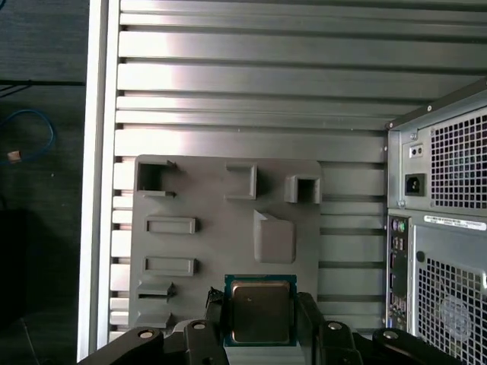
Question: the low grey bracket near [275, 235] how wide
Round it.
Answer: 0.03 metres

